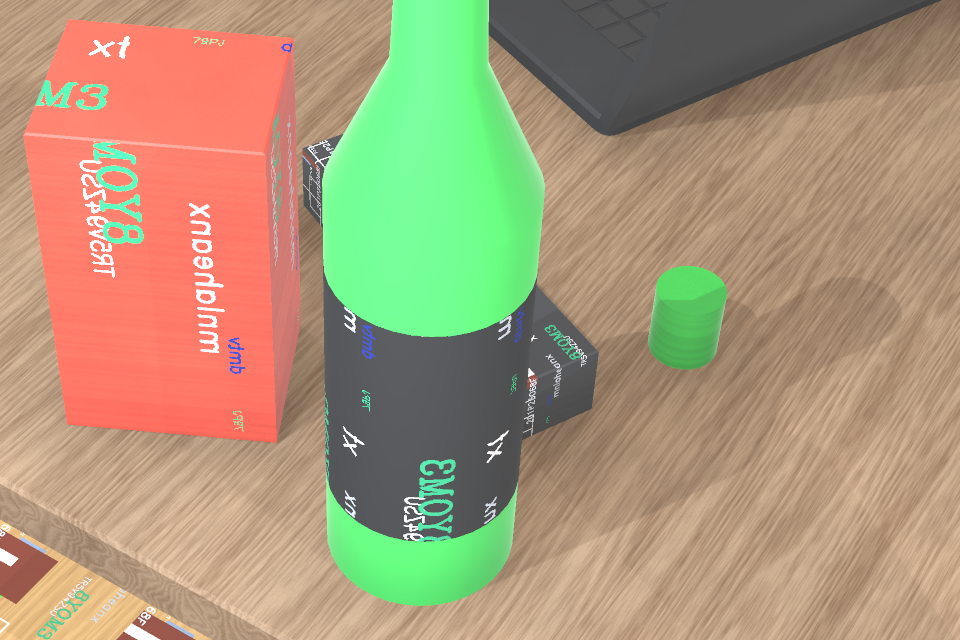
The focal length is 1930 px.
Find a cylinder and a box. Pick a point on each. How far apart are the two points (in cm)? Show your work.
Cylinder: pixel (687, 317), depth: about 84.0 cm
Box: pixel (169, 227), depth: about 73.7 cm
Offset across the image: about 21.1 cm
Depth offset = 84.0 - 73.7 = 10.3 cm
Distance = sqrt(offset across the image^2 + depth offset^2) = sqrt(21.1^2 + 10.3^2) = 23.5 cm
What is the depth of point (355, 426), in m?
0.703
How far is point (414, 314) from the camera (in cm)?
65.0
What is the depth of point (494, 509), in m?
0.740
